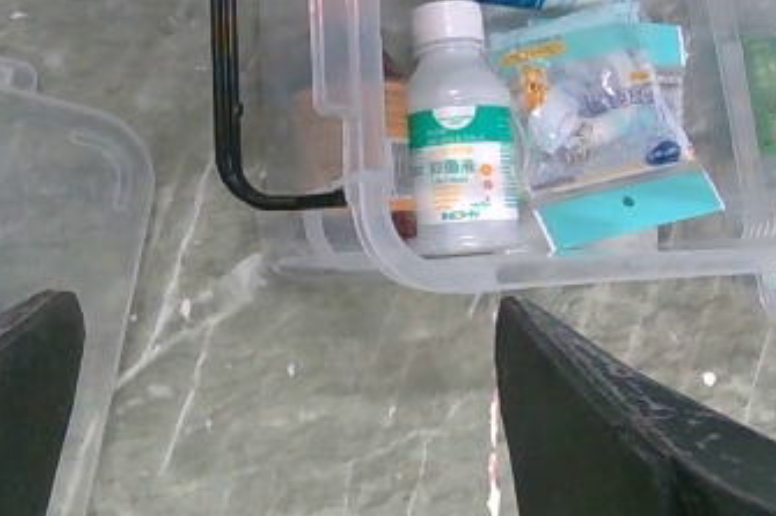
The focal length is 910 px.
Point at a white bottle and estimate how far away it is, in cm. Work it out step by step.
Location: (459, 121)
Edge pixels: (408, 129), (512, 125)
Size in pixels = √((512 − 408)² + (129 − 125)²) = 104 px
Real size ≈ 4.0 cm
Depth = focal length × real size ÷ size in pixels = 910 × 4.0 ÷ 104 = 35.0 cm
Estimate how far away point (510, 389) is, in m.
0.142
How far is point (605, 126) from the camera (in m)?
0.374
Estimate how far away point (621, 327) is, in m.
0.415
